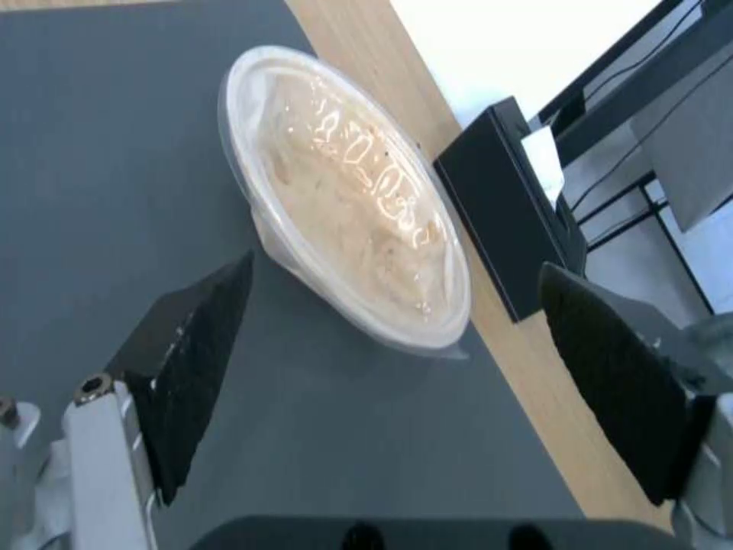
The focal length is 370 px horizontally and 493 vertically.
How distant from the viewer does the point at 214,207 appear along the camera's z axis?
26.0cm

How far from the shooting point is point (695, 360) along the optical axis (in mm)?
80

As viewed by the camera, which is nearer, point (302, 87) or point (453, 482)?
point (302, 87)

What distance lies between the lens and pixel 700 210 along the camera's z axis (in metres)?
1.326

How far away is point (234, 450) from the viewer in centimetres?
21.5

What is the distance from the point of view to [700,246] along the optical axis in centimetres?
210.7

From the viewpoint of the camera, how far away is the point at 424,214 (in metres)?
0.318

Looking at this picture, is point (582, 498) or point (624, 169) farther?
point (624, 169)

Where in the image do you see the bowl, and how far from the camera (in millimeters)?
[351, 198], 302 millimeters

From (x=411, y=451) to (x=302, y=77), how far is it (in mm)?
231

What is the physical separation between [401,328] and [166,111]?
0.198 metres

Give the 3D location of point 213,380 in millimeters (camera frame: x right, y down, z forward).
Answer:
(-42, 22, 103)

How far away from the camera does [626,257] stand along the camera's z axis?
2415 millimetres

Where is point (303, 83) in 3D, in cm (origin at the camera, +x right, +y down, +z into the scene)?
(-4.4, -10.2, 26.6)

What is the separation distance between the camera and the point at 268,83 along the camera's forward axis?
24.2cm

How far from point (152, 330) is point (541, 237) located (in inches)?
17.57

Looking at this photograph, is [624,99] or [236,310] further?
[624,99]

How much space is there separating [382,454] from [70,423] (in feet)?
0.783
